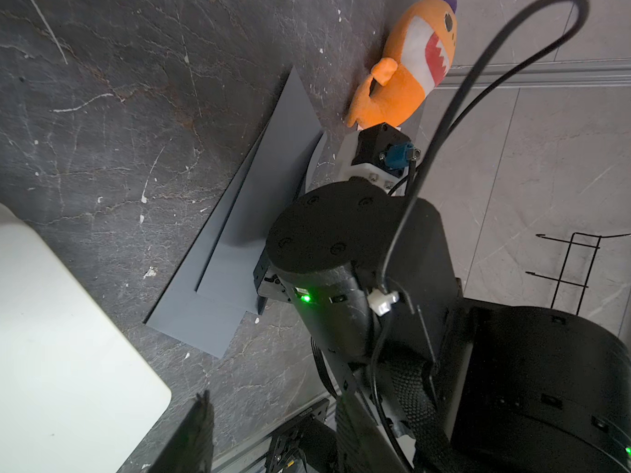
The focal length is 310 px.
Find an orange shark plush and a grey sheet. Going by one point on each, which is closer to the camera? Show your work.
Orange shark plush: pixel (412, 68), depth ≈ 42.5 cm
Grey sheet: pixel (293, 133), depth ≈ 32.4 cm
Comparison: 32.4 < 42.5
Closer to the camera: grey sheet
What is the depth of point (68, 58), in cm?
15.6
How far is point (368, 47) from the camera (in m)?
0.428
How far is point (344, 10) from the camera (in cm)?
35.5
